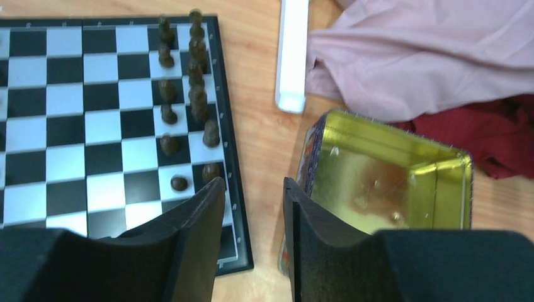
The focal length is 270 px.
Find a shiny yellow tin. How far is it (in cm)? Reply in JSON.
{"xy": [386, 177], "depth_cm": 31.6}
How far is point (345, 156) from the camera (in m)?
0.312
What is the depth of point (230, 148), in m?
0.278
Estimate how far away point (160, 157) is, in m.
0.263
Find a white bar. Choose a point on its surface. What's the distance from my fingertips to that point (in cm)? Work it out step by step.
Where the fingertips would meet: pixel (253, 185), depth ~ 14.9 cm
White bar: pixel (289, 97), depth ~ 28.9 cm
Ahead = object depth - fingertip depth = 28.9 - 14.9 = 14.0 cm
Right of the fingertips ~ 3.3 cm
Down from the fingertips ~ -7.5 cm
Total distance = sqrt(ahead**2 + right**2 + down**2) = sqrt(14.0**2 + 3.3**2 + (-7.5)**2) = 16.2 cm
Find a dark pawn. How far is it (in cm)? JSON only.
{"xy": [210, 138], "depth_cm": 26.2}
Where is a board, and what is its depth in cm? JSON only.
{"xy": [87, 170], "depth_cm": 24.9}
